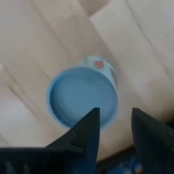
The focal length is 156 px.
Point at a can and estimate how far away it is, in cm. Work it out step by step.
Pixel: (82, 98)
Edges: (48, 92), (116, 92)
Size in pixels = 116 − 48 = 68 px
Physical size ≈ 6.0 cm
Depth = focal length × physical size ÷ size in pixels = 156 × 6.0 ÷ 68 = 13.8 cm
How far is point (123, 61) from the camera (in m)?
0.20
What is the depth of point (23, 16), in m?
0.20
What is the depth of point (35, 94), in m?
0.23
